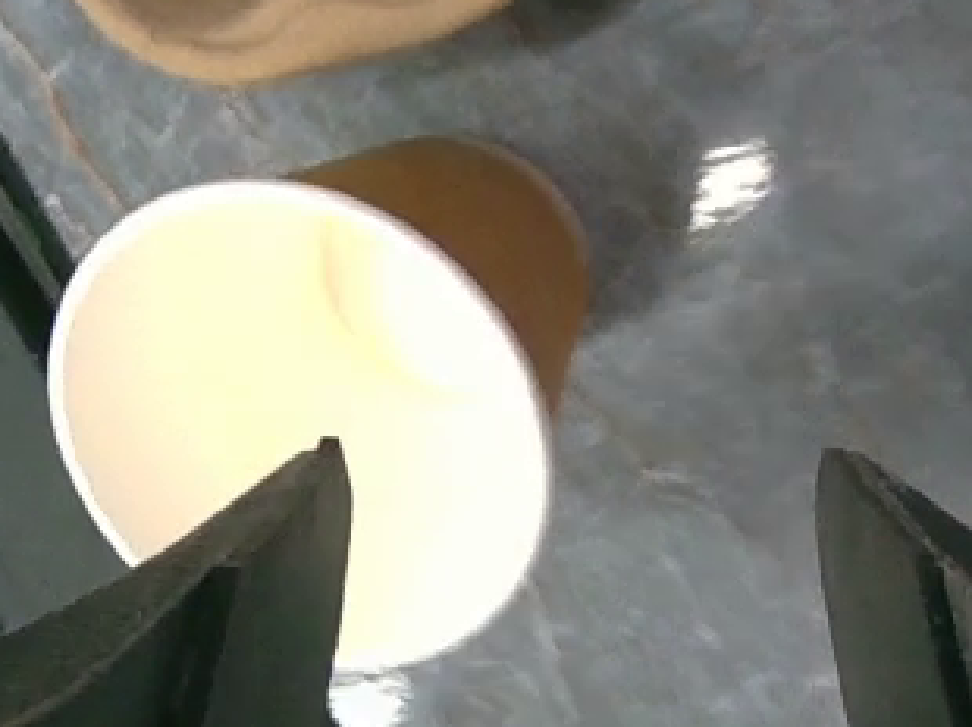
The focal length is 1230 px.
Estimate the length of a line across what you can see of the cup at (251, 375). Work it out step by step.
Actual size: about 8.5 cm
Endpoints: (55, 338), (551, 433)
Apparent size = sqrt((551 - 55)^2 + (433 - 338)^2) = 505 px
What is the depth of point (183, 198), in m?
0.190
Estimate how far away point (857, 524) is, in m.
0.129
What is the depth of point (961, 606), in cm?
9.7
